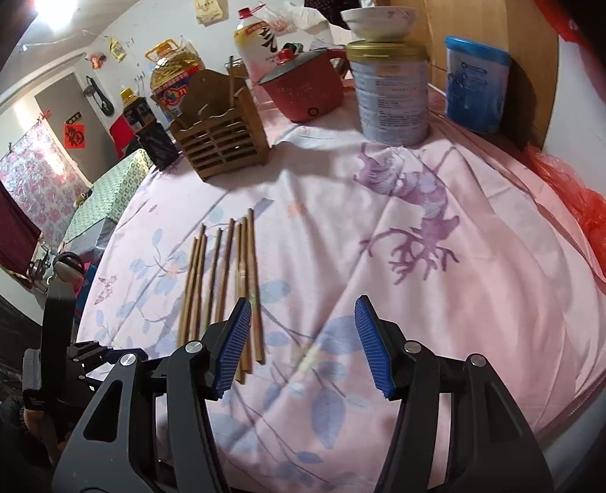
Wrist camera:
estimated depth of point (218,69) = 1.894 m
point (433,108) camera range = 0.377 m
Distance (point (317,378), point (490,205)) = 0.280 m
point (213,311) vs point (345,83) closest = Point (213,311)
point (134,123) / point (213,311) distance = 0.543 m
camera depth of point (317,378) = 0.176 m
